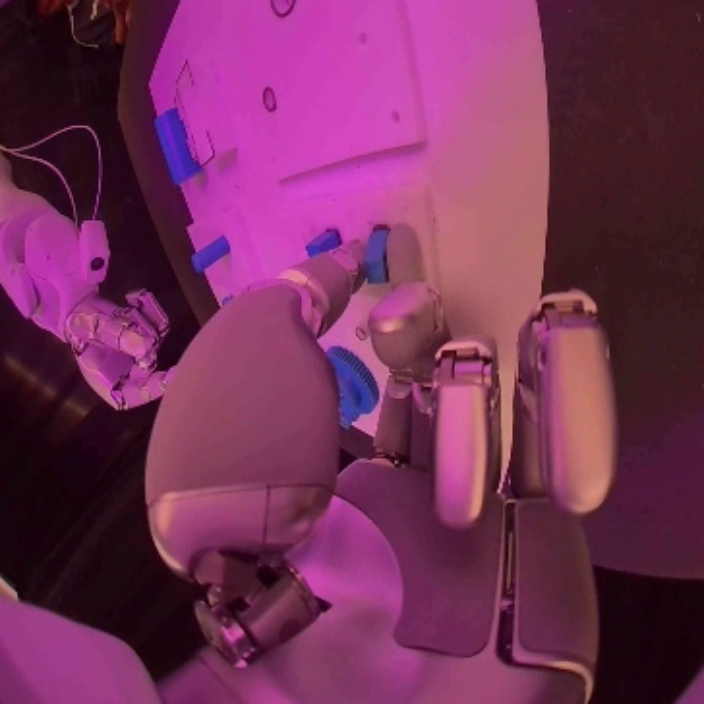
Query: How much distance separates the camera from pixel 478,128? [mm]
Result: 86 mm
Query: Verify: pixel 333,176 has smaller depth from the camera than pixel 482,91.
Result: nope
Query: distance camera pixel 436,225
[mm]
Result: 124 mm
